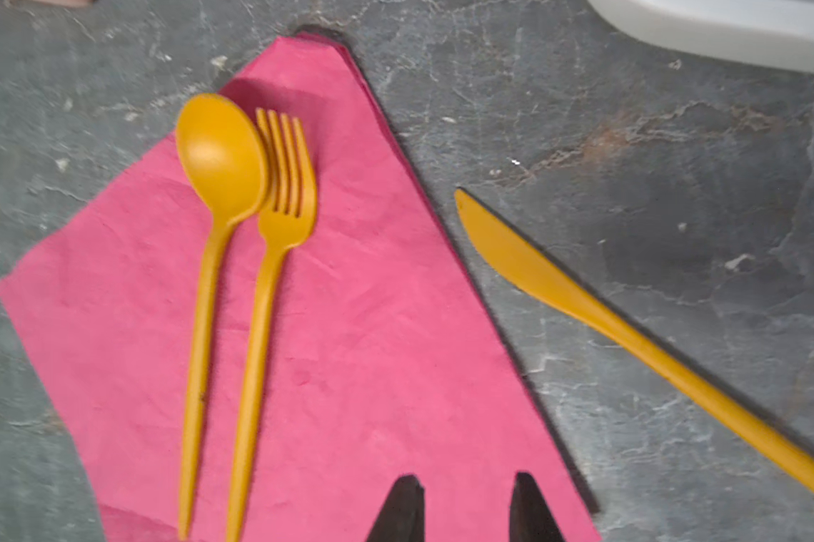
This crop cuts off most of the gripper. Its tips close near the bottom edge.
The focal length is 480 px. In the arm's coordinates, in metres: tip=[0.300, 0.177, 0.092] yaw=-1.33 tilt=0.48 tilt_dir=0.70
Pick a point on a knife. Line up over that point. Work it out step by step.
Knife: at (518, 262)
Where the gripper would land: (509, 379)
Offset right in the image ≈ 0.003 m
Offset up in the image ≈ 0.040 m
Image right, in the arm's axes = (cos(yaw), sin(yaw)) = (cos(-1.33), sin(-1.33)) = (0.238, -0.971)
Image up, in the arm's axes = (-sin(yaw), cos(yaw)) = (0.971, 0.238)
Move = offset right × image right + offset up × image up = 0.003 × (0.238, -0.971) + 0.040 × (0.971, 0.238) = (0.040, 0.007) m
Target = tip + move = (0.300, 0.177) + (0.040, 0.007) = (0.340, 0.184) m
Length of the move = √(0.040² + 0.007²) = 0.041 m
Lined up before the move (within 0.02 m)? 0.041 ≥ 0.02, so no
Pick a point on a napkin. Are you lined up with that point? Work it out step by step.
Napkin: at (395, 389)
Where the gripper would land: (509, 379)
Offset right in the image ≈ -0.044 m
Offset up in the image ≈ -0.007 m
Image right, in the arm's axes = (cos(yaw), sin(yaw)) = (cos(-1.33), sin(-1.33)) = (0.238, -0.971)
Image up, in the arm's axes = (-sin(yaw), cos(yaw)) = (0.971, 0.238)
Move = offset right × image right + offset up × image up = -0.044 × (0.238, -0.971) + (-0.007) × (0.971, 0.238) = (-0.017, 0.041) m
Target = tip + move = (0.300, 0.177) + (-0.017, 0.041) = (0.283, 0.218) m
Length of the move = √((-0.017)² + 0.041²) = 0.044 m
Lined up (within 0.02 m)? 0.044 ≥ 0.02, so no
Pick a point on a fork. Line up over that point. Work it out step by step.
Fork: at (290, 211)
Where the gripper would land: (509, 379)
Offset right in the image ≈ -0.084 m
Offset up in the image ≈ 0.056 m
Image right, in the arm's axes = (cos(yaw), sin(yaw)) = (cos(-1.33), sin(-1.33)) = (0.238, -0.971)
Image up, in the arm's axes = (-sin(yaw), cos(yaw)) = (0.971, 0.238)
Move = offset right × image right + offset up × image up = -0.084 × (0.238, -0.971) + 0.056 × (0.971, 0.238) = (0.034, 0.095) m
Target = tip + move = (0.300, 0.177) + (0.034, 0.095) = (0.334, 0.272) m
Length of the move = √(0.034² + 0.095²) = 0.101 m
Lined up before the move (within 0.02 m)? 0.101 ≥ 0.02, so no
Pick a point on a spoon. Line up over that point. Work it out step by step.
Spoon: at (223, 155)
Where the gripper would land: (509, 379)
Offset right in the image ≈ -0.103 m
Offset up in the image ≈ 0.075 m
Image right, in the arm's axes = (cos(yaw), sin(yaw)) = (cos(-1.33), sin(-1.33)) = (0.238, -0.971)
Image up, in the arm's axes = (-sin(yaw), cos(yaw)) = (0.971, 0.238)
Move = offset right × image right + offset up × image up = -0.103 × (0.238, -0.971) + 0.075 × (0.971, 0.238) = (0.048, 0.118) m
Target = tip + move = (0.300, 0.177) + (0.048, 0.118) = (0.348, 0.295) m
Length of the move = √(0.048² + 0.118²) = 0.127 m
Lined up before the move (within 0.02 m)? 0.127 ≥ 0.02, so no
